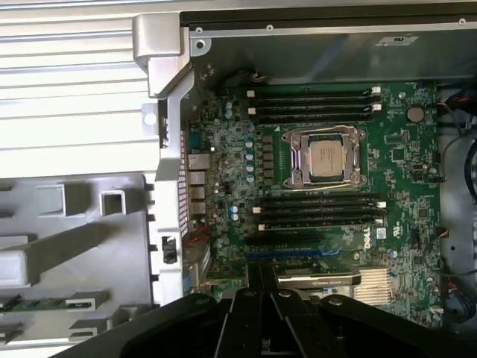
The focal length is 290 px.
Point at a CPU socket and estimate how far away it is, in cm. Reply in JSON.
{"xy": [325, 153], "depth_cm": 35.1}
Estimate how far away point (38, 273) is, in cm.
25.1
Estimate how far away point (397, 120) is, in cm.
35.5
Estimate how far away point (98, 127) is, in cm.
37.8
